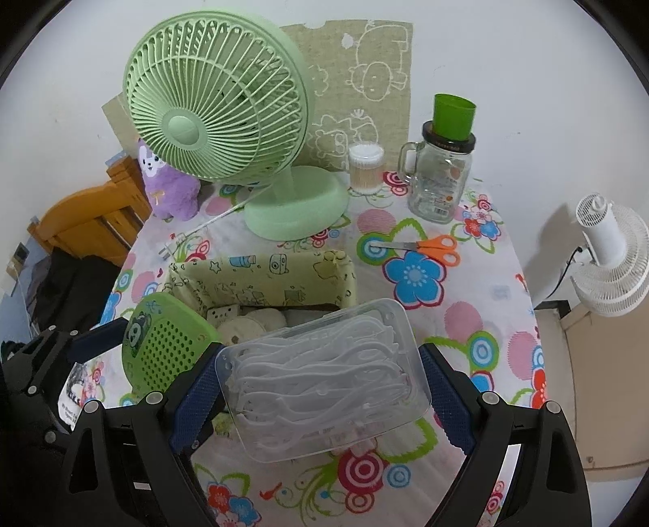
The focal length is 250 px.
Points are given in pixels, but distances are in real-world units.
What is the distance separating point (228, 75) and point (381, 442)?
13.65 inches

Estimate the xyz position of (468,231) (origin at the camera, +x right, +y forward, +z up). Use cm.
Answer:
(22.5, 33.3, 7.1)

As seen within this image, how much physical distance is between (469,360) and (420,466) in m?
0.130

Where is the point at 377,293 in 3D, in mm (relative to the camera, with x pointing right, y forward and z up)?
(66, 298, -19)

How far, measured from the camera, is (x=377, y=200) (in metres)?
0.384

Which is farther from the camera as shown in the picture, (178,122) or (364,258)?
(364,258)

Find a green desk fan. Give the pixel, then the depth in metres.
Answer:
[227,114], 0.157 metres

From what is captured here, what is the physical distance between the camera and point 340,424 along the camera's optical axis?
0.095 meters

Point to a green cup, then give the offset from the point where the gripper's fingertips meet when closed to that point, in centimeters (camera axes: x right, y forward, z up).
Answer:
(454, 118), offset (14.8, 8.2, 21.7)

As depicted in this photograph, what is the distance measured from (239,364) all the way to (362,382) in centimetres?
5.6

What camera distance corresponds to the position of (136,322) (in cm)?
13.6

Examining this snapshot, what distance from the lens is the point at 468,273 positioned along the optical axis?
295mm

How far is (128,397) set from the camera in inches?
9.82

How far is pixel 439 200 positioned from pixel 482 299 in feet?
0.474

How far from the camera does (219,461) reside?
205 millimetres

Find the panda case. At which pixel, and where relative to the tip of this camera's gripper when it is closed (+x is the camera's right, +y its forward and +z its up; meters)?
[162, 344], offset (-0.099, -0.003, -0.004)

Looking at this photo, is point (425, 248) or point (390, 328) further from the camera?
point (425, 248)

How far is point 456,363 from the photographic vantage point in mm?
239

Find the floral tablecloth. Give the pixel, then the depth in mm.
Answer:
[467, 316], 265 mm

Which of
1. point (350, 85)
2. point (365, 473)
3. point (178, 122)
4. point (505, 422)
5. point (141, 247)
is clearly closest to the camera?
point (505, 422)

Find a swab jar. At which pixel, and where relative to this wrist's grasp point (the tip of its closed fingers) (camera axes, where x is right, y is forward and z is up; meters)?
(365, 166), offset (0.063, 0.218, 0.204)

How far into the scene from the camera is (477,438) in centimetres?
5.3

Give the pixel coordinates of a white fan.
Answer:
[608, 259]
